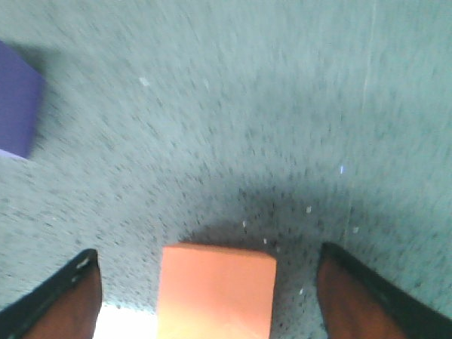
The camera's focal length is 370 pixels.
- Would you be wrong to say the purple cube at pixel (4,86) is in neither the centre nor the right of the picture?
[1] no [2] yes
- 1
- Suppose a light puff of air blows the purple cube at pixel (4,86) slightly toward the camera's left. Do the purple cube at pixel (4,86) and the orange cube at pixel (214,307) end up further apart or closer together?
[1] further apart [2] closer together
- 1
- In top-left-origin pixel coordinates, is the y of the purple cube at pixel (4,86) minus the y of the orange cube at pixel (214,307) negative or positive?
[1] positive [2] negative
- 2
